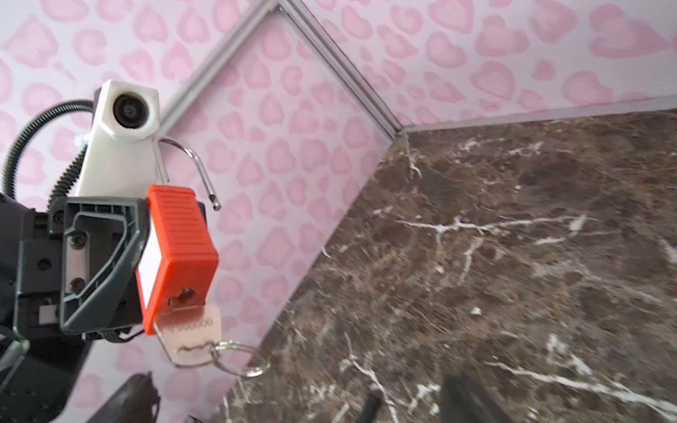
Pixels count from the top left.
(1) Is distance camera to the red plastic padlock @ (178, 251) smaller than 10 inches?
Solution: Yes
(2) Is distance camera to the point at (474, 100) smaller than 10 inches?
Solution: No
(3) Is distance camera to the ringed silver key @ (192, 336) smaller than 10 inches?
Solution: Yes
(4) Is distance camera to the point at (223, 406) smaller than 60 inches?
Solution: Yes
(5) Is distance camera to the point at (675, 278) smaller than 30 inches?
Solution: Yes
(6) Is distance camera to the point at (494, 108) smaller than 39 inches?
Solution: Yes
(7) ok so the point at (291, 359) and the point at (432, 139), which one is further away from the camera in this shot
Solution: The point at (432, 139)
